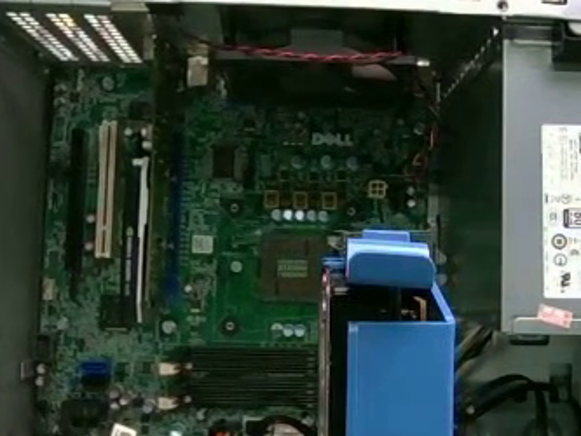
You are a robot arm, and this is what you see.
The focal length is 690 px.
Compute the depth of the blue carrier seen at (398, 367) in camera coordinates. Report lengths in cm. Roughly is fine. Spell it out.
twelve centimetres
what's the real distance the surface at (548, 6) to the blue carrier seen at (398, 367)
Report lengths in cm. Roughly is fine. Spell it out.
twenty-three centimetres
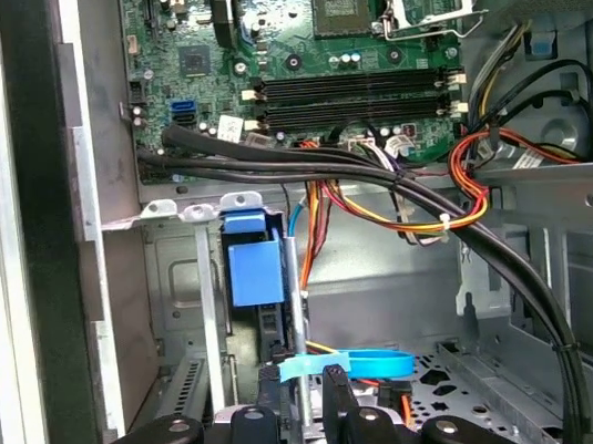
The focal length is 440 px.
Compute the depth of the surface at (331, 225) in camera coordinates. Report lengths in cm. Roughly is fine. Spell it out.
thirty-five centimetres
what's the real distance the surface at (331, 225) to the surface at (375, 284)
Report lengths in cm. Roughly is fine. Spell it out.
six centimetres
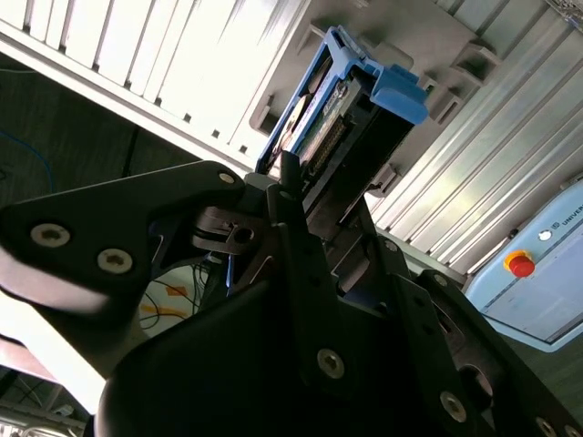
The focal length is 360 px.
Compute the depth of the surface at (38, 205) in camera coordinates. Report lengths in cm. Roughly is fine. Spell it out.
seven centimetres
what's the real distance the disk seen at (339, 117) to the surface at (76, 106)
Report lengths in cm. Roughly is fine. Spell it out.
one hundred forty-three centimetres
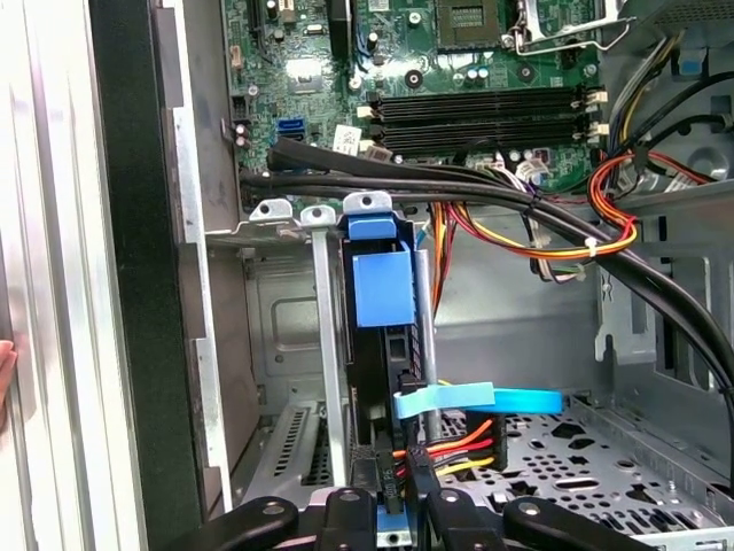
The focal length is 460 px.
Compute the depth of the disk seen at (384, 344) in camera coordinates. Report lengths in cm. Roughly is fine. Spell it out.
seventeen centimetres
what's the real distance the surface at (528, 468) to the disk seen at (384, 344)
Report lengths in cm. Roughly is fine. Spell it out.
thirteen centimetres
